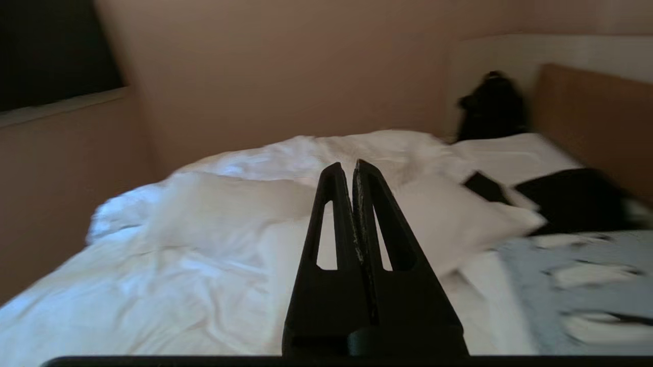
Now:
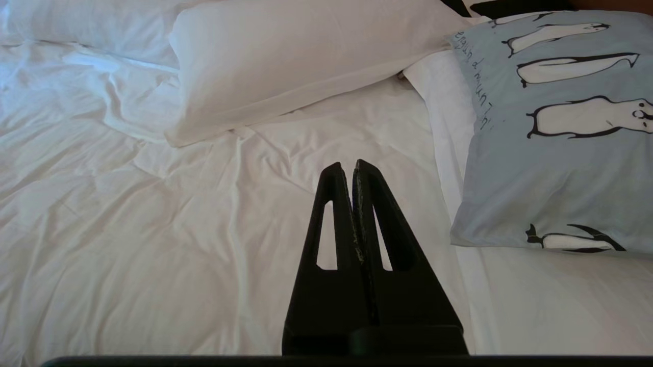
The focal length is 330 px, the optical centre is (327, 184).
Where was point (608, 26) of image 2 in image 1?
[639, 273]
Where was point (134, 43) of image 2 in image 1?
[231, 250]
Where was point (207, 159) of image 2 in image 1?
out of view
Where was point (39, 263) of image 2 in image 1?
out of view
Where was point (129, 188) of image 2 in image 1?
out of view
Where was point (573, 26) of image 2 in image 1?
[605, 267]
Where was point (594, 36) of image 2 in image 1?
[627, 287]
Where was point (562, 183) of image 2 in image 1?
out of view
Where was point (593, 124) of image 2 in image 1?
out of view
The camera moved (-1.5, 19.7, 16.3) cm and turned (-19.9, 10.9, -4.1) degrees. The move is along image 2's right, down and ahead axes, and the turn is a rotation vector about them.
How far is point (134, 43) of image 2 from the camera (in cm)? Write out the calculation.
In image 1: (231, 250)
Lens distortion: small
With the camera's turn undone = (231, 250) rotated by (19.9, -10.9, 4.1) degrees = (158, 125)
Disparity in y = 125 − 43 = 82 px
Pixels from centre = 125 − 184 = -59 px
Depth = (focal length × move down − pixels from centre × move ahead) / disparity = (330 × 19.7 − (-59) × 16.3) / 82 = (6501 − (-961.7)) / 82 = 7462.7 / 82 = 91.0 cm
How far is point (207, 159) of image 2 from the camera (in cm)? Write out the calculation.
In image 1: out of view, so can't triangulate
Depth ≈ 61.7 cm
